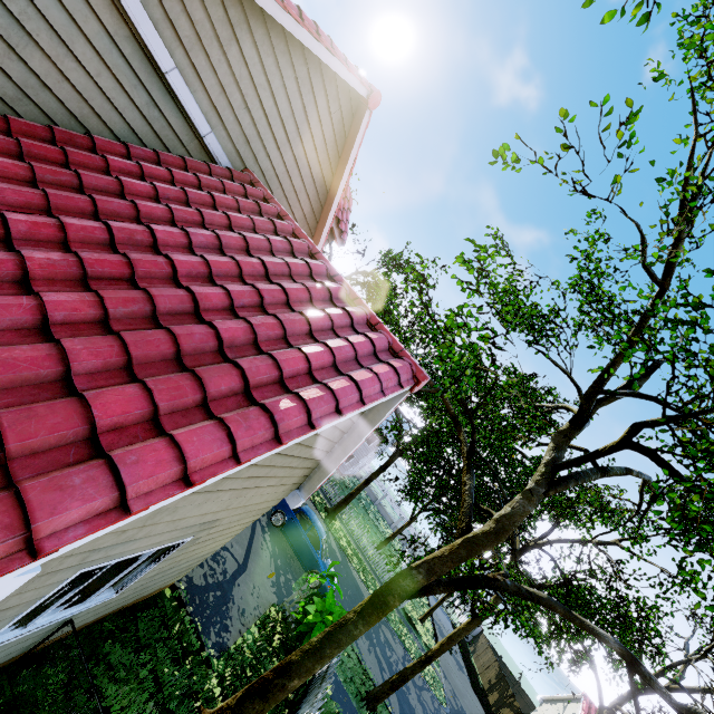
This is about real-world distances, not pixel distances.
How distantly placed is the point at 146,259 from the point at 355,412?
286 cm

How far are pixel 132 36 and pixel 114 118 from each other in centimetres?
105

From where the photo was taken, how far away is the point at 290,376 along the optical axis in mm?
3912

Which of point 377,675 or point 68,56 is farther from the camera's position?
point 377,675

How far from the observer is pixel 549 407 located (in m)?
12.0

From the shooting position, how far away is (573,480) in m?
6.80

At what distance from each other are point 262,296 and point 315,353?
40.1 inches

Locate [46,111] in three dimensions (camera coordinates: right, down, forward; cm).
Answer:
(-399, -316, 458)

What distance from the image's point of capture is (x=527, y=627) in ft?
28.5

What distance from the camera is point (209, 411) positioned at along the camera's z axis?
3191mm

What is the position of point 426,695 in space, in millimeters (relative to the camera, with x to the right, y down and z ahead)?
(3519, 17087, 18016)

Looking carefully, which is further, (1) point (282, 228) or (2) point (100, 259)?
(1) point (282, 228)

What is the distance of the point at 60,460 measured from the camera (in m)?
2.38

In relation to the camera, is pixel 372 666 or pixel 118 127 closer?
pixel 118 127

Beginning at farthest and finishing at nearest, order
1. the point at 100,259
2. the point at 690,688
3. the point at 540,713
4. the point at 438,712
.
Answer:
the point at 540,713 → the point at 690,688 → the point at 438,712 → the point at 100,259

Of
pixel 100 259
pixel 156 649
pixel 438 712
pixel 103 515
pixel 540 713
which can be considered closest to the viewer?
pixel 103 515

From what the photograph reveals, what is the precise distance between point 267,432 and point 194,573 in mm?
7744

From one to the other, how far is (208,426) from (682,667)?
36.5m

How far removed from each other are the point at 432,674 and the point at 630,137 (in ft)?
88.0

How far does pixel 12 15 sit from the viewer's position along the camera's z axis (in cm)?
386

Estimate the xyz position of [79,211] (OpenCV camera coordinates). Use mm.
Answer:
(-3068, -1611, 3951)

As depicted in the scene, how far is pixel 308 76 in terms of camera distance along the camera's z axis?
627 centimetres

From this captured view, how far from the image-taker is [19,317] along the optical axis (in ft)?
9.19
